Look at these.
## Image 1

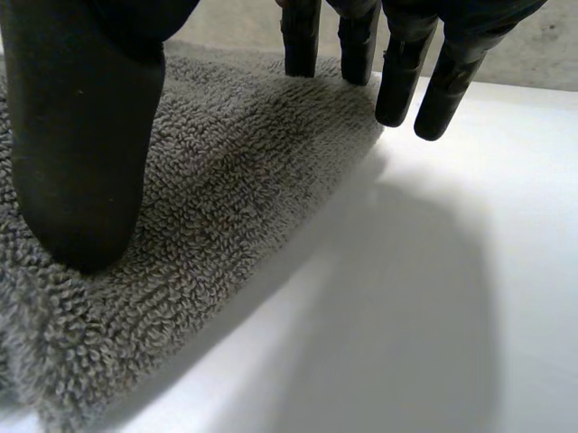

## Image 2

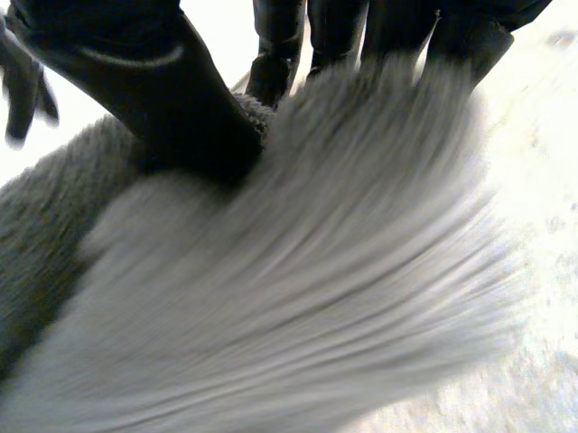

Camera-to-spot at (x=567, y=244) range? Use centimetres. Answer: Measured from the camera, the spot at (x=567, y=244) is 53.4 cm away.
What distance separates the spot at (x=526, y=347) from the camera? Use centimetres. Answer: Relative to the camera, the spot at (x=526, y=347) sits at a depth of 50.7 cm.
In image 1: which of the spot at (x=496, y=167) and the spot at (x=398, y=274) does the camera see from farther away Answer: For the spot at (x=496, y=167) versus the spot at (x=398, y=274), the deeper object is the spot at (x=496, y=167).
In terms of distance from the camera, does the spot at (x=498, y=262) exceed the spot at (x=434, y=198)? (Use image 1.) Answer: no
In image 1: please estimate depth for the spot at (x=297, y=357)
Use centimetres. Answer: The spot at (x=297, y=357) sits 17.6 cm from the camera.
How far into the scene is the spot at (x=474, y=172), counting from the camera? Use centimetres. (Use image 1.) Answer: Relative to the camera, the spot at (x=474, y=172) sits at a depth of 29.9 cm.
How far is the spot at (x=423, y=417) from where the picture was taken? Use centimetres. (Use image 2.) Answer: Seen from the camera, the spot at (x=423, y=417) lies at a depth of 50.6 cm.
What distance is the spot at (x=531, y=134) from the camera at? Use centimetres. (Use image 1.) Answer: The spot at (x=531, y=134) lies at roughly 35.4 cm from the camera.
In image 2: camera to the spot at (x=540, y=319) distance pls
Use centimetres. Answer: From the lens, the spot at (x=540, y=319) is about 51.2 cm away.
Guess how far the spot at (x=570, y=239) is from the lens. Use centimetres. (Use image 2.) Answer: The camera sees the spot at (x=570, y=239) at a depth of 53.5 cm.
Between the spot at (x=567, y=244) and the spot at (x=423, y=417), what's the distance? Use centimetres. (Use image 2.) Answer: The Euclidean distance from the spot at (x=567, y=244) to the spot at (x=423, y=417) measures 33.8 cm.
